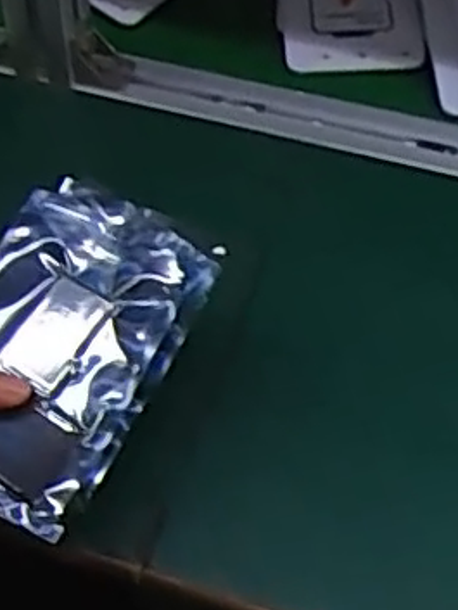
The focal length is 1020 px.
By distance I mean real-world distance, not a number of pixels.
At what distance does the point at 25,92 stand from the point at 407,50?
0.791 feet

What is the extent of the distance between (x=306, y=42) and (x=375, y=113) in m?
0.071

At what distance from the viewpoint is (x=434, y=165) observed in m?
0.617

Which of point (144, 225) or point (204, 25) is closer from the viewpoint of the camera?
point (144, 225)

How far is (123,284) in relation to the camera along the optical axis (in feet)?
1.526

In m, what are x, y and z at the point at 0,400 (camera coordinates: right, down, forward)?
(-0.098, 0.041, 0.429)

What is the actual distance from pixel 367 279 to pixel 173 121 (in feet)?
0.522

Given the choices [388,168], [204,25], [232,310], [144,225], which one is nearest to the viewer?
[144,225]

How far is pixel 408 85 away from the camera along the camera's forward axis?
2.120 feet

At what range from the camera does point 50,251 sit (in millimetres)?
464

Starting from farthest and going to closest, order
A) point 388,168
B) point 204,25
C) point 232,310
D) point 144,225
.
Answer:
point 204,25, point 388,168, point 232,310, point 144,225

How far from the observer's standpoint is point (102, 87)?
63.7 cm

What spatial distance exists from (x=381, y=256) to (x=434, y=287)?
34mm

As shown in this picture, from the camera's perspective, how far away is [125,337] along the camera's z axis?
46.1cm

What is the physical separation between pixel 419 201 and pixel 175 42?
0.193 meters

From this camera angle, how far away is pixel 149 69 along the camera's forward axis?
0.651 m

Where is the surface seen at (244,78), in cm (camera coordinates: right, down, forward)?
(0.9, -14.3, 65.2)

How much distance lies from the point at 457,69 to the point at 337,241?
0.144 m

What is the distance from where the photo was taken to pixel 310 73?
65.2 cm

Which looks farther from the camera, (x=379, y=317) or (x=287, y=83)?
(x=287, y=83)

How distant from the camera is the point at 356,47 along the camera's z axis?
659mm

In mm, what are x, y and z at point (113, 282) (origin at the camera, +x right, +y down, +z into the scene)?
(-53, -10, 466)
